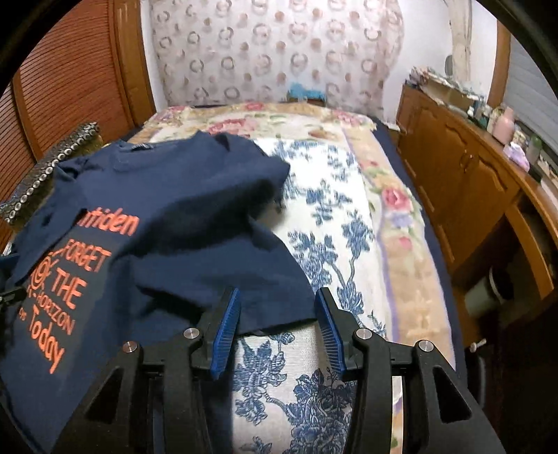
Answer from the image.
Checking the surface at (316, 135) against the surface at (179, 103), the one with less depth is the surface at (316, 135).
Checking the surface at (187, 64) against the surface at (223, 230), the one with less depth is the surface at (223, 230).
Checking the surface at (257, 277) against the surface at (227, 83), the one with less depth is the surface at (257, 277).
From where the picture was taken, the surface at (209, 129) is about 95.1 cm away.
